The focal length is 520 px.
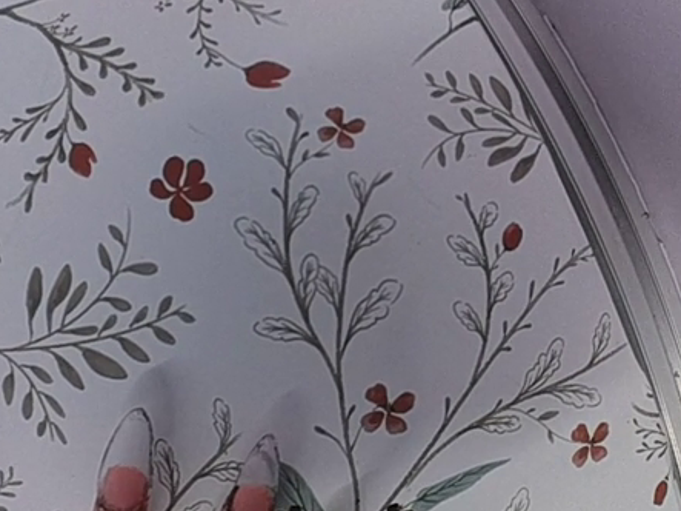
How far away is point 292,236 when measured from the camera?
135 millimetres

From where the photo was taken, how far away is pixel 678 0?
0.137m

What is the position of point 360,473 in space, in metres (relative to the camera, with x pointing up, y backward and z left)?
(-0.056, -0.128, -0.005)

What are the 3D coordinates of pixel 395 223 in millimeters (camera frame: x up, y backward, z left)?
(8, -138, -15)

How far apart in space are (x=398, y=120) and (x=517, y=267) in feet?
0.171

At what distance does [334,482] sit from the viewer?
12.7 cm

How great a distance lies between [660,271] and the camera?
196 mm

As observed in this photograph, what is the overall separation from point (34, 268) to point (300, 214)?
0.075 m

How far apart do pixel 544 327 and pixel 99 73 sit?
0.147 meters

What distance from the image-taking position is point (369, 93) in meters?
0.143

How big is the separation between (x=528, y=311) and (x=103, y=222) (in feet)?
0.387

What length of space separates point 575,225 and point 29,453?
16.8 centimetres

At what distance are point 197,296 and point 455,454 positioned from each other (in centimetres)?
8.0

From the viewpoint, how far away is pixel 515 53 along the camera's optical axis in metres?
0.169

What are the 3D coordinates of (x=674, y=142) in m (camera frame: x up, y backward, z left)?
(0.044, -0.171, -0.129)

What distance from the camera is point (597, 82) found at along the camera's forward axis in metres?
0.197

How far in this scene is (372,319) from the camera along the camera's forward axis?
0.134 m

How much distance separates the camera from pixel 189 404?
126 mm
